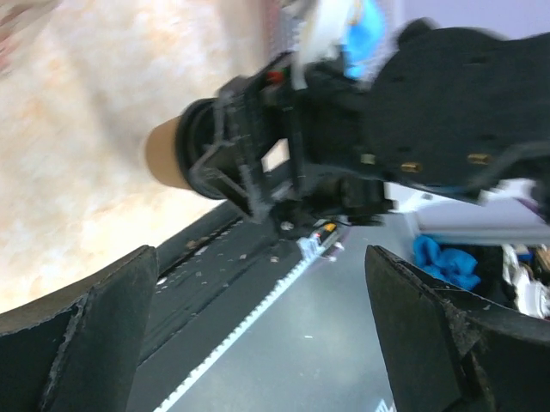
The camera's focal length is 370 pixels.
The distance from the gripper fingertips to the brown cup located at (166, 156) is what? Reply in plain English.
The fingertips are 0.203 m from the brown cup located at (166, 156).
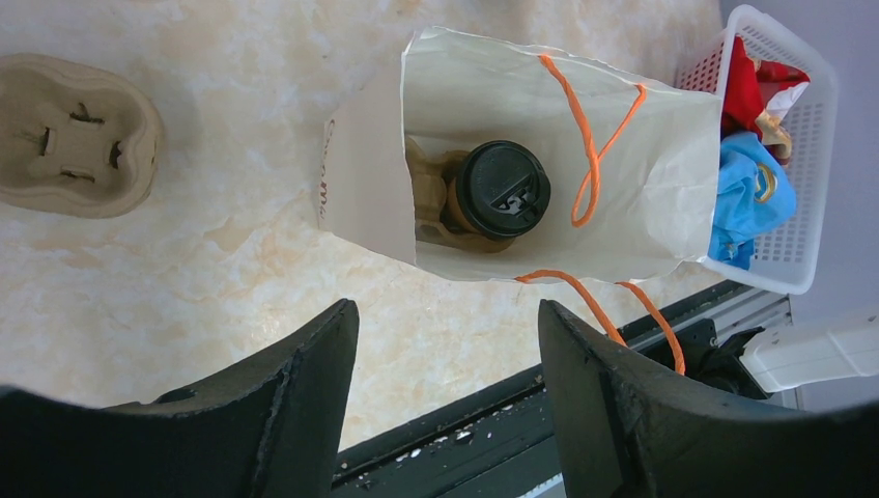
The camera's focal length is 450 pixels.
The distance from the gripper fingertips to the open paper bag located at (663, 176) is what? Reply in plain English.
The fingertips are 0.247 m from the open paper bag.
